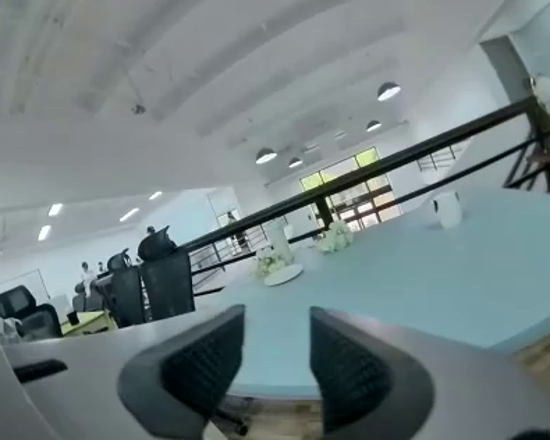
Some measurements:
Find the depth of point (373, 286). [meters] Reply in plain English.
The camera depth at point (373, 286) is 0.434 m.
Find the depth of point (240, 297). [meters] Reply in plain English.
The camera depth at point (240, 297) is 0.735 m.
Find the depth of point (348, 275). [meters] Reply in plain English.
The camera depth at point (348, 275) is 0.545 m.
